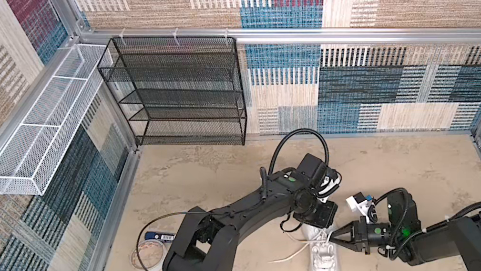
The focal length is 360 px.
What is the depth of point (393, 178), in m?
1.117
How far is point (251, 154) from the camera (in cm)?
120.5
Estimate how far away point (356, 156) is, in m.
1.194
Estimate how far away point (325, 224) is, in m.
0.838
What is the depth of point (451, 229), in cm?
59.5
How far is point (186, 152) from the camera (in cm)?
119.4
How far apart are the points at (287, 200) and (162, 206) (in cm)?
53.5
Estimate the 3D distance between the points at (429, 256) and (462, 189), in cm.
45.0
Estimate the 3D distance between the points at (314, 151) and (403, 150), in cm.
29.3
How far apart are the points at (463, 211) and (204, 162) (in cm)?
79.9
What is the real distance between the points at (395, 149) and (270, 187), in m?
0.634
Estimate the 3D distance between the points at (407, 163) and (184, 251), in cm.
82.6
